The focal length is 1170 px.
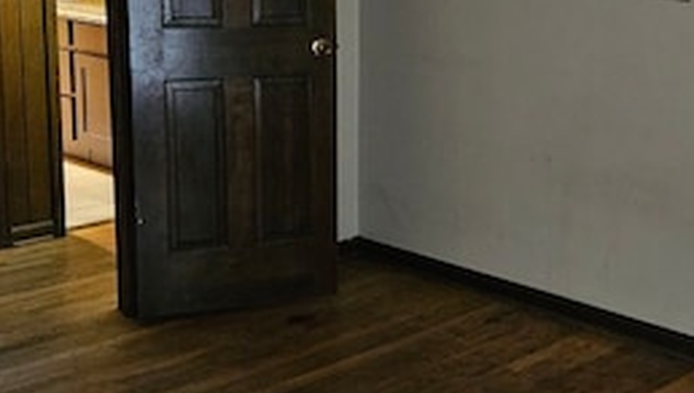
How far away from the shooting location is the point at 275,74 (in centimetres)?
393

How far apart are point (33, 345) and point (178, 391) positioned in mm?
624

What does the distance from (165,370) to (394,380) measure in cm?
67

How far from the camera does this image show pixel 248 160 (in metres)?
3.97

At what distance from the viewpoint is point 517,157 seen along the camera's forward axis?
13.0ft

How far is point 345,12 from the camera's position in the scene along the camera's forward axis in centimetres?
446

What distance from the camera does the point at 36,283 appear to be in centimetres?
434

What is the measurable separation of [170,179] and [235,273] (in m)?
0.40

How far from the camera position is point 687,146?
135 inches

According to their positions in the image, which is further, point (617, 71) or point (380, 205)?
point (380, 205)

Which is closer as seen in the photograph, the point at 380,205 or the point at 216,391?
the point at 216,391

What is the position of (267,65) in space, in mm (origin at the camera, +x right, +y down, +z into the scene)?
(-260, -435, 3911)

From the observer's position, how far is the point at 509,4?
3.88 meters

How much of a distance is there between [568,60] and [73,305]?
1.86 meters

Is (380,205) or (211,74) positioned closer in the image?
(211,74)

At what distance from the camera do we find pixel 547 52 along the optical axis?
3.79 meters

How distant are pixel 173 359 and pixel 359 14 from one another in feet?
5.17

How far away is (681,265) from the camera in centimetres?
351

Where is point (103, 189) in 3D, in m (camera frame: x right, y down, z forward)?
(-1.15, -0.04, 5.73)

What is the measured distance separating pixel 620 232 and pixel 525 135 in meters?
0.49

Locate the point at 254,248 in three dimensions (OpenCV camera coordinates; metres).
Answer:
(-0.31, 0.18, 4.03)
